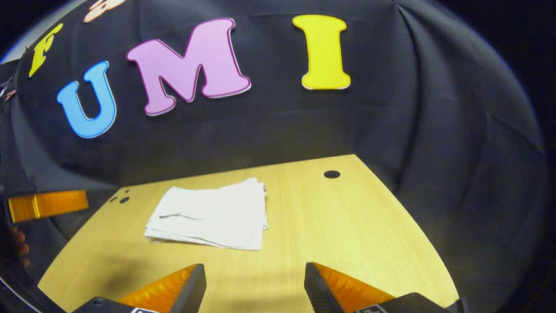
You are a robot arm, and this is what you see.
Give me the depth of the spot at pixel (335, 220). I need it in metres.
0.434 metres
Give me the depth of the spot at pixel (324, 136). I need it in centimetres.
69.9 centimetres
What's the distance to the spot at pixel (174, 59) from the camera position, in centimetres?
46.6 centimetres
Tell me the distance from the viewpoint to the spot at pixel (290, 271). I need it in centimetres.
31.1 centimetres
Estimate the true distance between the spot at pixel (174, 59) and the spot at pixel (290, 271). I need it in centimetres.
68.5 centimetres
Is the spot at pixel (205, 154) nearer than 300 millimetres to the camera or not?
no
